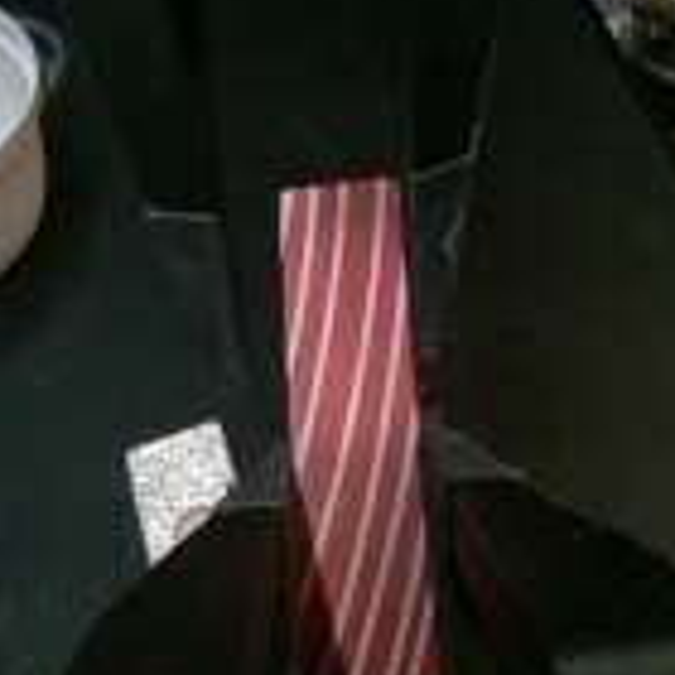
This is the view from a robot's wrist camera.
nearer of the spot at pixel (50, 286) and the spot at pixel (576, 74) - The spot at pixel (50, 286)
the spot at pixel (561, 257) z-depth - 0.470 m
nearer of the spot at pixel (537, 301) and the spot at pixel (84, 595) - The spot at pixel (84, 595)
